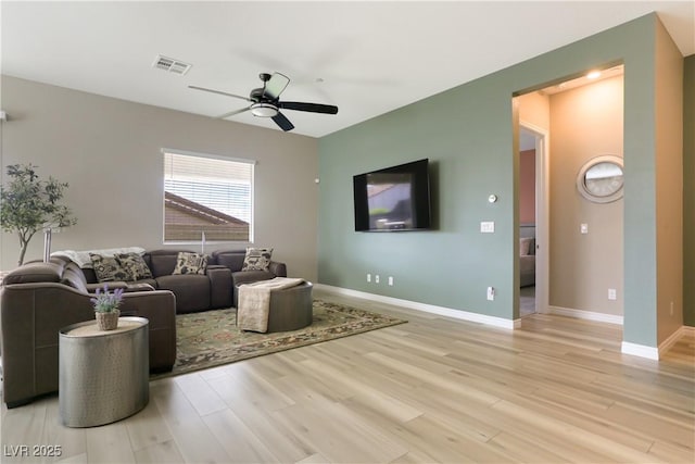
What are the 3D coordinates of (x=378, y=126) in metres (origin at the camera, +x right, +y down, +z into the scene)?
(0.52, -1.76, 5.77)

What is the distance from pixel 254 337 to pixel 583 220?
4362mm

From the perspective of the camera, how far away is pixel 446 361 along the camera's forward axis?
115 inches

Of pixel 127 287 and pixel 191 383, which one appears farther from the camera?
pixel 127 287

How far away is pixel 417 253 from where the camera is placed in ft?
16.8

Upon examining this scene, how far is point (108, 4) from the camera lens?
9.66ft

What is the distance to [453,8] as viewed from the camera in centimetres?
296

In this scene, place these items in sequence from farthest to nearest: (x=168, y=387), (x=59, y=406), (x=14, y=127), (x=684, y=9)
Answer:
1. (x=14, y=127)
2. (x=684, y=9)
3. (x=168, y=387)
4. (x=59, y=406)

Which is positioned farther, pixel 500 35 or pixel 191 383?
pixel 500 35

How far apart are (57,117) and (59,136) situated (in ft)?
0.80

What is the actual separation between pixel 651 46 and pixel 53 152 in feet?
22.3

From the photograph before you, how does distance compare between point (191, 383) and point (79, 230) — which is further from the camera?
point (79, 230)

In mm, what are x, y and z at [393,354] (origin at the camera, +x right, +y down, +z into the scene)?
(412, 1094, 3084)

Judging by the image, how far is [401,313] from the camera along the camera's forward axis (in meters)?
4.77

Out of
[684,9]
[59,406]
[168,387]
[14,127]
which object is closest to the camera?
[59,406]

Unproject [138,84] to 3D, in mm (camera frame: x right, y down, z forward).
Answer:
(-2753, -1945, 4555)

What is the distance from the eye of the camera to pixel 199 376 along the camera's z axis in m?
2.58

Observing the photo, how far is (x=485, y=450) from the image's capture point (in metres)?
1.69

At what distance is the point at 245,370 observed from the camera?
8.91ft

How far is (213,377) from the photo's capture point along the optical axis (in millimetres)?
2564

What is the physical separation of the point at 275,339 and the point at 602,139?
183 inches

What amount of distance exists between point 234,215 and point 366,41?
3867 mm

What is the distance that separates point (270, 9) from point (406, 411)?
10.8 ft
